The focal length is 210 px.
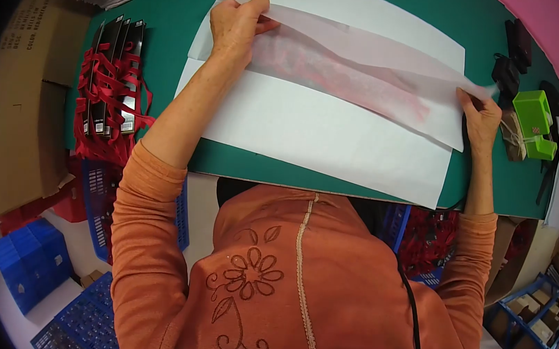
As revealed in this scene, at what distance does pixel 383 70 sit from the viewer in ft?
0.823

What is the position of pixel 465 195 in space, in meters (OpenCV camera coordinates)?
(0.340, 0.037, 0.279)

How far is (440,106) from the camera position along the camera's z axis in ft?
0.828

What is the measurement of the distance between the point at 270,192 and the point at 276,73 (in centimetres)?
21.2

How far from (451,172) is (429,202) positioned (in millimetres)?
68

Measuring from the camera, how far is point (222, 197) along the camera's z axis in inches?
20.14

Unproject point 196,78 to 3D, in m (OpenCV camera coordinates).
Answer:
(-0.089, -0.101, 0.197)

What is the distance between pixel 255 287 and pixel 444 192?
1.068 ft

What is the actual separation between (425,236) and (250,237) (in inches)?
32.44

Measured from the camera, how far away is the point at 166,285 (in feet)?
0.510

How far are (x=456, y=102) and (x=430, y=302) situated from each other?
0.307m

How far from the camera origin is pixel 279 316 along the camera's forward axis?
14.3 cm

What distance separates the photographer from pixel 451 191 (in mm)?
276

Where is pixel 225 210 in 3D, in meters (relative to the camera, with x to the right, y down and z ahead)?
(-0.103, 0.068, 0.393)

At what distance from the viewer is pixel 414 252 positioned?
70.9 cm

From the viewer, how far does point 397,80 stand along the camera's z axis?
0.257m

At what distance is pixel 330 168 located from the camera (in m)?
0.288

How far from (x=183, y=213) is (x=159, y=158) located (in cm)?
105.7
